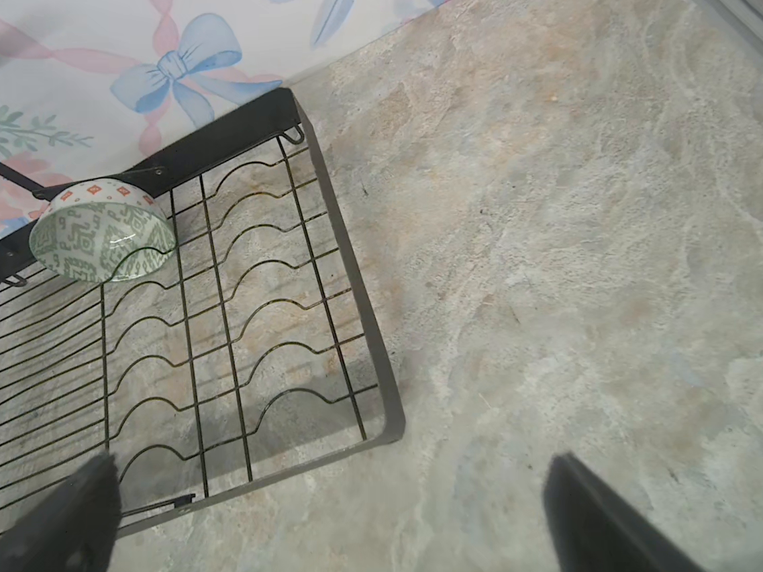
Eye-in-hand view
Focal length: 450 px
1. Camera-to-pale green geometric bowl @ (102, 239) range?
approximately 43.9 cm
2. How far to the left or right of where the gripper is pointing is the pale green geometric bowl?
left: 21.8 cm
